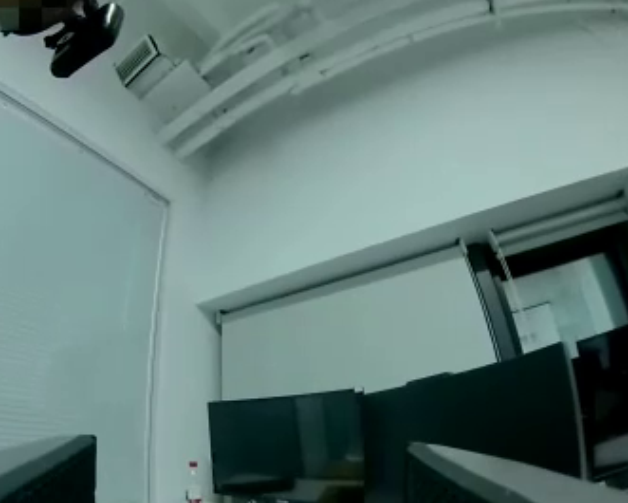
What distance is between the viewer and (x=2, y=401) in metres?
0.463

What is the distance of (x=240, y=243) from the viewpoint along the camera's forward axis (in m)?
1.530

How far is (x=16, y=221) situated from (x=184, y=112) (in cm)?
113.3

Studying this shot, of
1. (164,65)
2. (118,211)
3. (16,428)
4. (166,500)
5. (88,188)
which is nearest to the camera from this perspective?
(16,428)

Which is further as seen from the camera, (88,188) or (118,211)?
(118,211)

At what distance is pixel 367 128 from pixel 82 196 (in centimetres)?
143.4

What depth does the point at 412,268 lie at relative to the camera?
1.254 metres

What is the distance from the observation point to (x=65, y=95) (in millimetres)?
1060

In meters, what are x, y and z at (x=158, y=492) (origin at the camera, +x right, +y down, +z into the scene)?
(-0.590, 0.973, 0.786)

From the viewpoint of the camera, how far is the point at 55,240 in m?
0.845

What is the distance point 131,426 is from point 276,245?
41.57 inches

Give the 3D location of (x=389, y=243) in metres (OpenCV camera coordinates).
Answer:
(0.309, -0.034, 1.206)

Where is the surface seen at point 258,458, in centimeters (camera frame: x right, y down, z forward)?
(-15.6, 68.9, 79.3)

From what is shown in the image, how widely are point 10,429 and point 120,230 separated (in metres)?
0.972

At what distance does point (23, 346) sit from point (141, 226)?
830 millimetres

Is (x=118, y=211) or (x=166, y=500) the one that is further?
(x=118, y=211)

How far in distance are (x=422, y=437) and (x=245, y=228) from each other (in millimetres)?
1330

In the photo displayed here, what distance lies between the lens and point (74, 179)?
1010mm

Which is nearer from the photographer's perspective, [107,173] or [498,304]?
[498,304]

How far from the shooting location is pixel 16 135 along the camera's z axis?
78.1 centimetres

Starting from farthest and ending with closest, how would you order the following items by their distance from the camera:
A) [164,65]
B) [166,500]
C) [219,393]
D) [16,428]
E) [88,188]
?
[164,65]
[219,393]
[88,188]
[166,500]
[16,428]

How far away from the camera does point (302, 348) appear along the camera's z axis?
4.157 ft

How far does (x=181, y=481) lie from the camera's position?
908 mm
